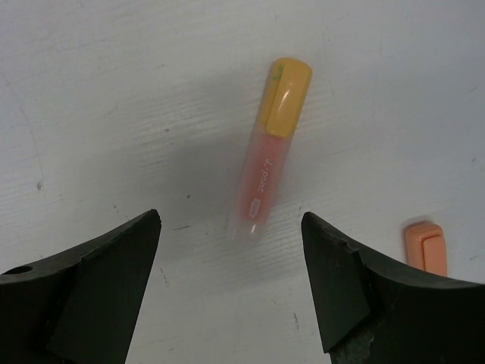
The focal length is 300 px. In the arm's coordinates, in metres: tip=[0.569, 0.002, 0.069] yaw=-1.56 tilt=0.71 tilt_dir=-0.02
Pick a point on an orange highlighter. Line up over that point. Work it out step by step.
Orange highlighter: pixel (290, 76)
Spot straight below the gripper: (231, 197)
Offset right in the image ≈ 0.034 m
Offset up in the image ≈ 0.076 m
Image right, in the arm's axes = (cos(yaw), sin(yaw)) = (cos(-1.56), sin(-1.56)) = (0.011, -1.000)
Image up, in the arm's axes = (-sin(yaw), cos(yaw)) = (1.000, 0.011)
Move = offset right × image right + offset up × image up = 0.034 × (0.011, -1.000) + 0.076 × (1.000, 0.011) = (0.076, -0.033) m
Target = tip + move = (0.569, 0.002) + (0.076, -0.033) = (0.645, -0.031) m
Length of the move = √(0.076² + (-0.033)²) = 0.083 m
Already lined up (within 0.02 m)? 0.083 ≥ 0.02, so no
